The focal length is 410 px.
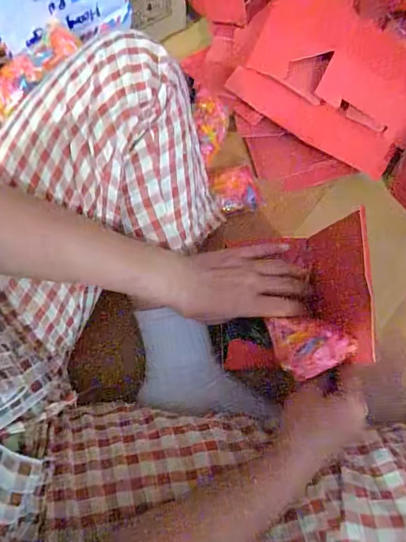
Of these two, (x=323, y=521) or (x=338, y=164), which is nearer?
(x=323, y=521)

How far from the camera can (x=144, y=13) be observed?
1.926 ft

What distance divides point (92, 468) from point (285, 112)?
48.3cm

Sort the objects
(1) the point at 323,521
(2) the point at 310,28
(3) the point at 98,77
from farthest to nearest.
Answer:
(2) the point at 310,28
(3) the point at 98,77
(1) the point at 323,521

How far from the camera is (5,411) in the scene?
12.55 inches

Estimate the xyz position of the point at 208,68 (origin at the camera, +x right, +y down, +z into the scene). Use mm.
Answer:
(8, -298, 594)

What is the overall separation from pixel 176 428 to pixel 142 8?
565mm

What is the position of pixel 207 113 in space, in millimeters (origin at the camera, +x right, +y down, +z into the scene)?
(6, -218, 557)

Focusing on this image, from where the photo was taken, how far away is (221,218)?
1.694ft

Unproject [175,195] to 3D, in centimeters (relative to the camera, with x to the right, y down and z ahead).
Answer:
(-3.0, -8.1, 43.4)

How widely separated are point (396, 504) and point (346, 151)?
41.7 centimetres

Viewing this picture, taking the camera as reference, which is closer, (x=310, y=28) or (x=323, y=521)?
(x=323, y=521)

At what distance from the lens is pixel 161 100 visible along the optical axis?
41.7 cm

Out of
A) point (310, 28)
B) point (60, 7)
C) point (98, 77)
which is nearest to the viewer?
point (98, 77)

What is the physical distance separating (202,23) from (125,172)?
0.391 m

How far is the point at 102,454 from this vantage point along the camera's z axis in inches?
15.02

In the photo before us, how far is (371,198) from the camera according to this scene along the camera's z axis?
55.7 centimetres

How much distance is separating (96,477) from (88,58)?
0.403m

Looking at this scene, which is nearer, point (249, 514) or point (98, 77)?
point (249, 514)

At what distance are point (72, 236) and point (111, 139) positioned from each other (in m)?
0.112

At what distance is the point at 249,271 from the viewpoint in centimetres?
41.8

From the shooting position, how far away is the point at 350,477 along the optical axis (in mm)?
375

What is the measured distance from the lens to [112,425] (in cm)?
41.0
